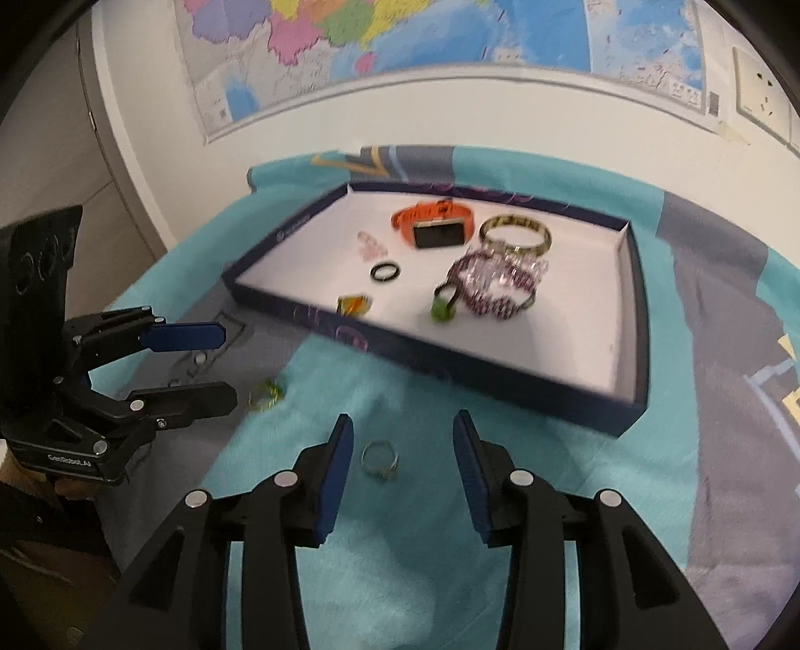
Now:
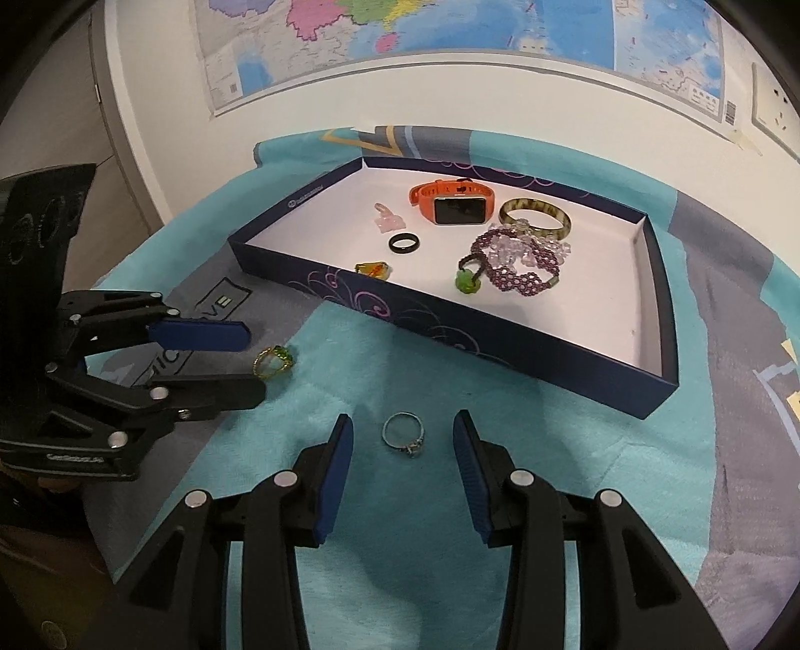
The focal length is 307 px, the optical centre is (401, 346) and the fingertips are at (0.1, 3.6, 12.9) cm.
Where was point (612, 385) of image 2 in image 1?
[582, 408]
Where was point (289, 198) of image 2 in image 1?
[278, 230]
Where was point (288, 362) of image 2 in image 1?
[278, 394]
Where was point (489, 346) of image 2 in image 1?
[461, 377]
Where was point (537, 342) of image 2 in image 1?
[507, 371]
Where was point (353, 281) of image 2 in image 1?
[333, 318]
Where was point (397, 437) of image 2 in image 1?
[373, 463]
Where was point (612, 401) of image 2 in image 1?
[585, 421]
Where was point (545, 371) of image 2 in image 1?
[517, 398]
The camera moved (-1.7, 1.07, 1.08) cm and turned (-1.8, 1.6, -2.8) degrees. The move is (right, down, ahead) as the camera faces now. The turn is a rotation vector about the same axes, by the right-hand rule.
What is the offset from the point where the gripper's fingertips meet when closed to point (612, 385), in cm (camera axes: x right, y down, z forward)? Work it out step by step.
Match in image 1: (582, 408)
Lens distortion: too large to triangulate
Depth ≈ 11.1 cm
Right of the camera ≈ 9.2 cm
Down from the camera ≈ 1.7 cm
From the fingertips = (right, down, depth) − fingertips = (9.2, 1.7, 11.1) − (0.1, 3.6, 12.9) = (9.1, -1.9, -1.8) cm
Between the fingers? no
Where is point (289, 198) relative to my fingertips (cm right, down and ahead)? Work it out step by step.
Match in image 1: (278, 230)
Lens distortion: too large to triangulate
Depth ≈ 24.0 cm
Right of the camera ≈ -10.1 cm
Down from the camera ≈ -13.3 cm
From the fingertips = (right, down, depth) − fingertips = (-10.1, -13.3, 24.0) − (0.1, 3.6, 12.9) = (-10.2, -16.9, 11.1) cm
Between the fingers? no
